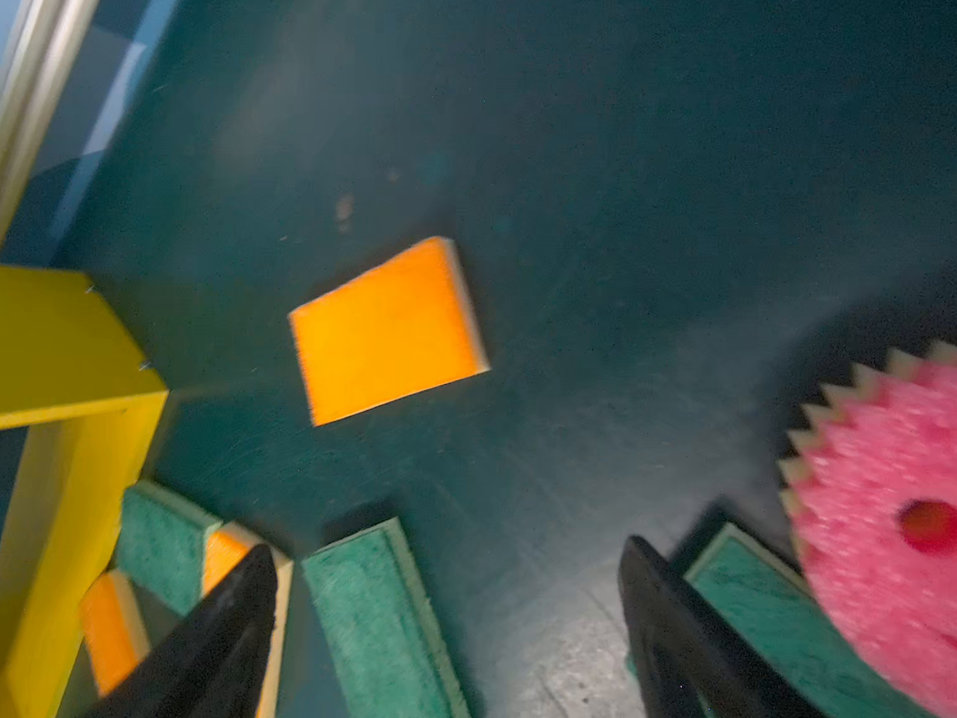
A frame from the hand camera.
the orange sponge located at (387, 339) measured width: 0.068 metres
sensor-to-green sponge located at (362, 576) distance: 0.243 metres
Euclidean distance the orange sponge located at (387, 339) to the green sponge located at (362, 576): 0.129 metres
nearer of the pink sponge located at (912, 500) and the orange sponge located at (387, 339): The pink sponge
